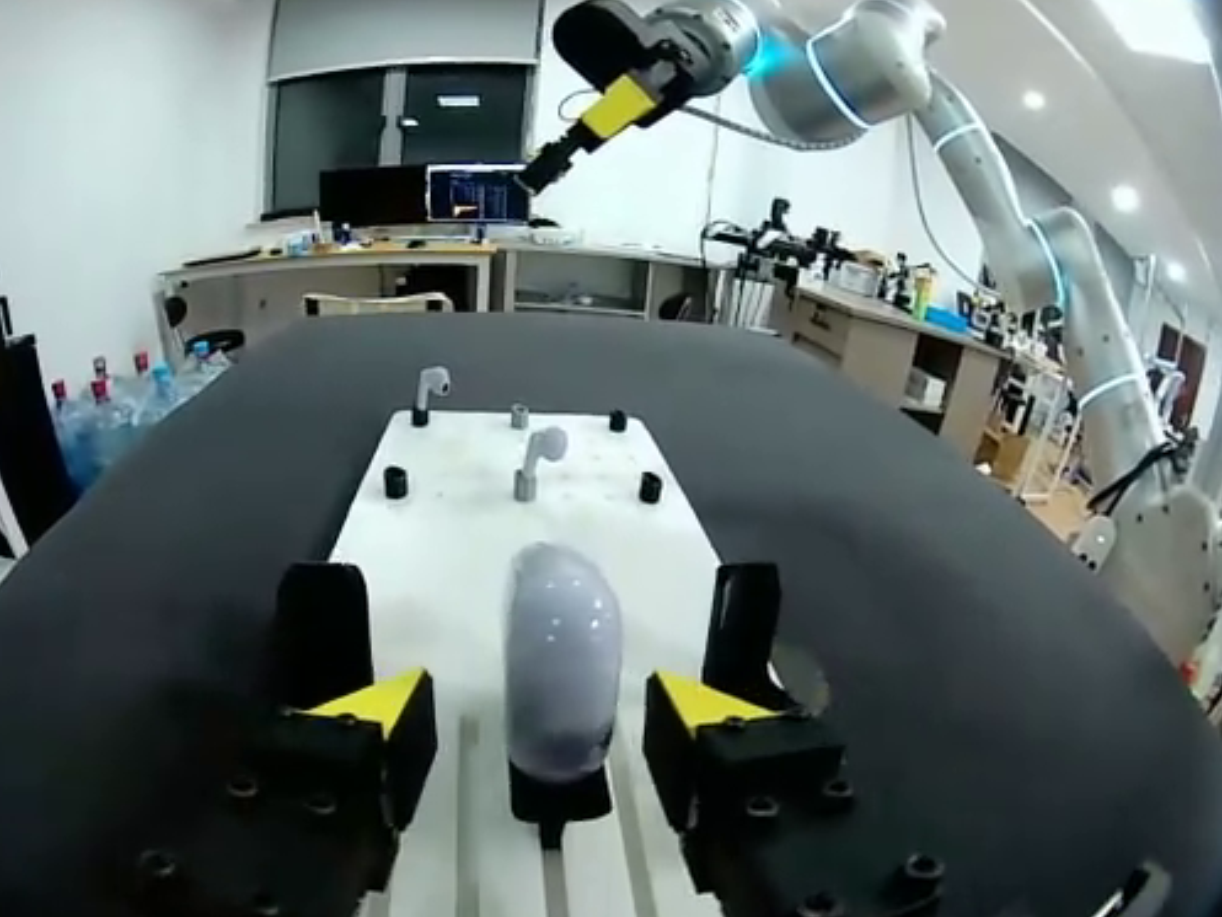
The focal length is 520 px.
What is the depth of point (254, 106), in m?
2.039
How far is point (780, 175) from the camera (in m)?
2.260
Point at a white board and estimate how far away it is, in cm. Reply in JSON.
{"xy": [468, 547], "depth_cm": 20.7}
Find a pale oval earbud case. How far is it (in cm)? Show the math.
Pixel: (561, 655)
Edges: (505, 665), (620, 665)
Size in pixels = 620 - 505 = 115 px
True size ≈ 2.2 cm
Depth = focal length · true size / size in pixels = 520 · 2.2 / 115 = 9.9 cm
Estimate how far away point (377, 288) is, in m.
2.429
